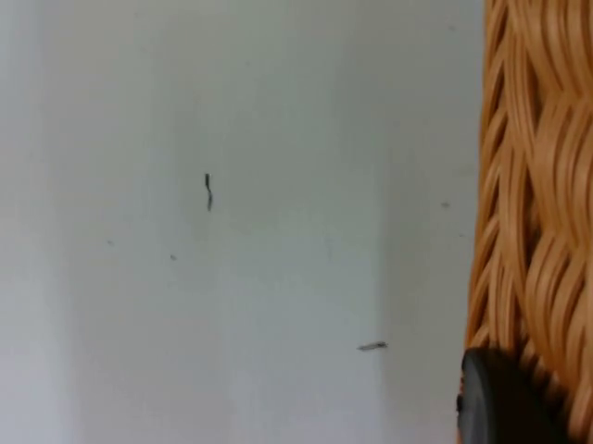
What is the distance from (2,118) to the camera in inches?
7.06

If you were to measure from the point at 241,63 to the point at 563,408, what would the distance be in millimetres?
155

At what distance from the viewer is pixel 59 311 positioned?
0.193m

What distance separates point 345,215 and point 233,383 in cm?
7.8

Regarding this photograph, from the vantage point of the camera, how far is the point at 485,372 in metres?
0.107

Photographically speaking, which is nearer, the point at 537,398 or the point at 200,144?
the point at 537,398

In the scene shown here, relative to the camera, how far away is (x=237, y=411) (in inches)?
8.65

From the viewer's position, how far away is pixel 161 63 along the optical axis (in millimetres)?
197

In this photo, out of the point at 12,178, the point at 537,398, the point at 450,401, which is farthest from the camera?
the point at 450,401

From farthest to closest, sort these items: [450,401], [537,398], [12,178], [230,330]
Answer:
[450,401], [230,330], [12,178], [537,398]

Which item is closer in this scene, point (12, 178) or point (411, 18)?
point (12, 178)

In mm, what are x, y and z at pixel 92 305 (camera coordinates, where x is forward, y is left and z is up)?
(197, 72, -25)

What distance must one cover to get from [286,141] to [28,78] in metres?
0.087

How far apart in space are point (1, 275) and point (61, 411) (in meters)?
0.051

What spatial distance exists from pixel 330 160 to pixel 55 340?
11.6 cm

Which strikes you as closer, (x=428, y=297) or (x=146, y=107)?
(x=146, y=107)

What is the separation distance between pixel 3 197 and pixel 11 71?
0.130ft

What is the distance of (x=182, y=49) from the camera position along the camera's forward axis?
0.653 feet

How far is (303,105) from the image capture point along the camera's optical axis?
0.210 meters

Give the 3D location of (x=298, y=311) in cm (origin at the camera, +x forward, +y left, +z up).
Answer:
(22.1, 0.1, -3.1)

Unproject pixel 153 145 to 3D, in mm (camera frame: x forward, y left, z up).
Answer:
(199, 51, 30)

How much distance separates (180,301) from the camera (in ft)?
0.687

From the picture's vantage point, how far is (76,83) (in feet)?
0.614
